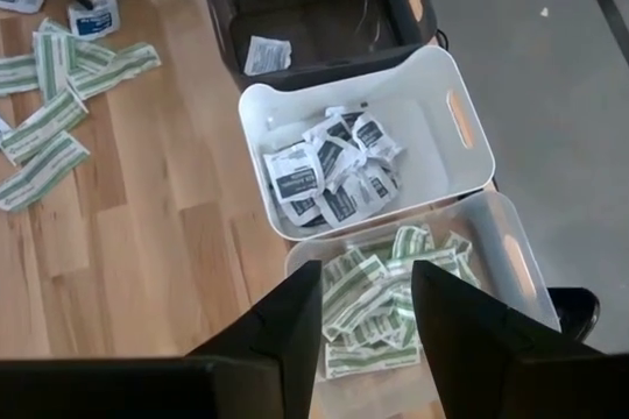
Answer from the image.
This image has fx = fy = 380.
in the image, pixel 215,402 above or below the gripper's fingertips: below
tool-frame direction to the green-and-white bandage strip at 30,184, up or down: down
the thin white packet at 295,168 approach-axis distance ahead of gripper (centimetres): 24.6
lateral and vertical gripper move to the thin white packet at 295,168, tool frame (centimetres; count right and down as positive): -5.0, 3.2
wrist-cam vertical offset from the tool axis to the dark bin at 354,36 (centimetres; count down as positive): -8.8
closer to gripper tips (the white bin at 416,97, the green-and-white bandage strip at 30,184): white bin
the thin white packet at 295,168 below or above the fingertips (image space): above
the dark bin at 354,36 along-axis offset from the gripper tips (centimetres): 36.6
